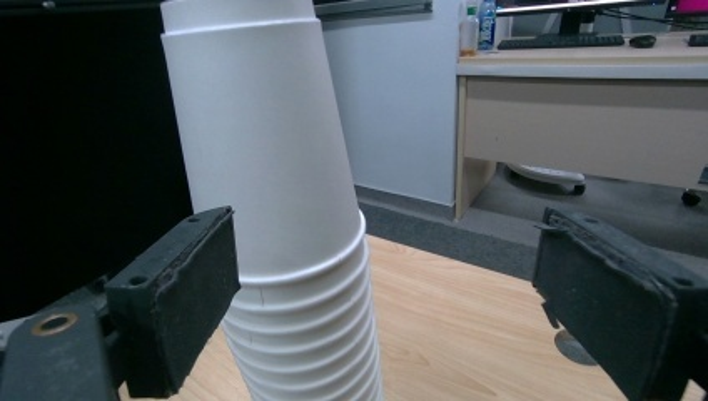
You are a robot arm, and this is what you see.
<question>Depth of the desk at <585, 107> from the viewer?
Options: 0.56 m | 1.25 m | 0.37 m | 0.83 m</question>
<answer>1.25 m</answer>
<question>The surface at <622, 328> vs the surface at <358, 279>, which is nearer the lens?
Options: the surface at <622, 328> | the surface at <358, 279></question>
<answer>the surface at <622, 328></answer>
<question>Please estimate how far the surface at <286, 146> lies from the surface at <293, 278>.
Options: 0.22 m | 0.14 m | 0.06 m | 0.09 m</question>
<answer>0.06 m</answer>
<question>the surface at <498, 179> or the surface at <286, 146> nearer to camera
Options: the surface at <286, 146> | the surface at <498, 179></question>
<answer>the surface at <286, 146></answer>
